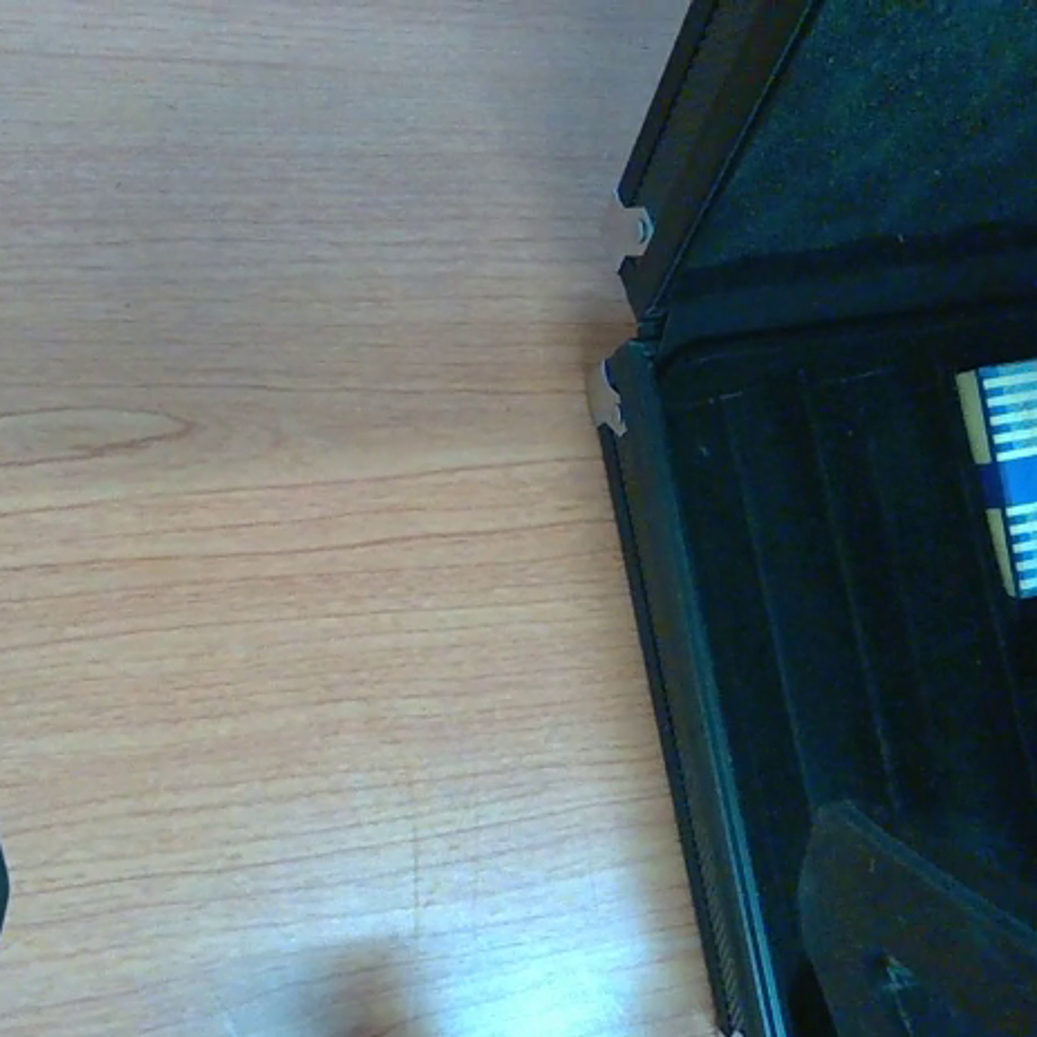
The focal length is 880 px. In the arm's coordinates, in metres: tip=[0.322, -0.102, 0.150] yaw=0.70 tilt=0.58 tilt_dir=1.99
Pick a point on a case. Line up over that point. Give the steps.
Case: at (870, 189)
Going straight down, the gripper lands at: (306, 734)
Gap right in the picture ≈ 0.122 m
Gap up in the picture ≈ 0.128 m
Picture right, in the arm's axes = (cos(yaw), sin(yaw)) = (cos(0.70), sin(0.70)) = (0.765, 0.644)
Picture up, in the arm's axes = (-sin(yaw), cos(yaw)) = (-0.644, 0.765)
Move = gap right × picture right + gap up × picture up = 0.122 × (0.765, 0.644) + 0.128 × (-0.644, 0.765) = (0.011, 0.176) m
New position = tip + move = (0.322, -0.102) + (0.011, 0.176) = (0.333, 0.074) m
Distance to move = √(0.011² + 0.176²) = 0.176 m
Lined up already (within 0.02 m)? 0.176 ≥ 0.02, so no
